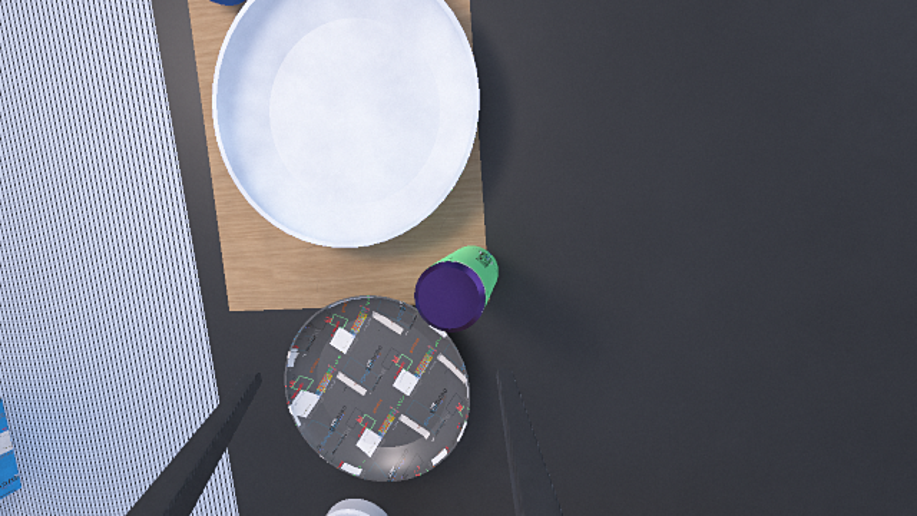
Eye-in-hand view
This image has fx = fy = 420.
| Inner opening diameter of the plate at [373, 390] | 19.9 cm |
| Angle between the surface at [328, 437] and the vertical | 54 deg |
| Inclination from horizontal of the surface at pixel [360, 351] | 0 deg |
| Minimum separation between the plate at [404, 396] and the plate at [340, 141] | 5.1 cm |
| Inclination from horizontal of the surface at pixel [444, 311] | 0 deg |
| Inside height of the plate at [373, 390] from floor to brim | 2.0 cm |
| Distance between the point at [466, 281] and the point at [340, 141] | 23.2 cm |
